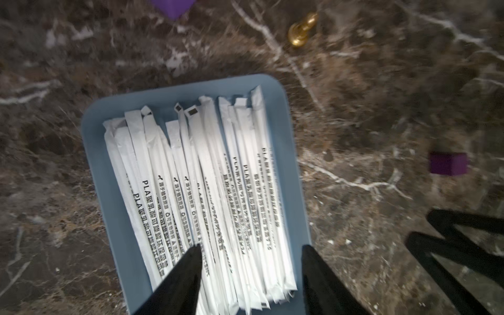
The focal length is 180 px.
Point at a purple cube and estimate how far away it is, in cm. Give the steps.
Location: (448, 163)
Opposite edges: (447, 175), (448, 152)
Apparent size = √((448 − 447)² + (175 − 152)²) = 23 px
Physical size ≈ 3.2 cm
Depth = focal length × physical size / apparent size = 180 × 3.2 / 23 = 25.0 cm
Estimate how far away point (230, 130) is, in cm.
20.2
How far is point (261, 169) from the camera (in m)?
0.213
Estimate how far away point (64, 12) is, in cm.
17.4
